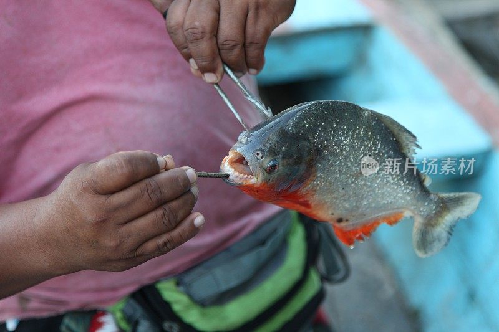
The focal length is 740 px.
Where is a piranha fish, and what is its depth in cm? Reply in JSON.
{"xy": [336, 175], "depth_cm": 64.4}
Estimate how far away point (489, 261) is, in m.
0.945
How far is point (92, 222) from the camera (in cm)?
55.9
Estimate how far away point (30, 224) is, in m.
0.592
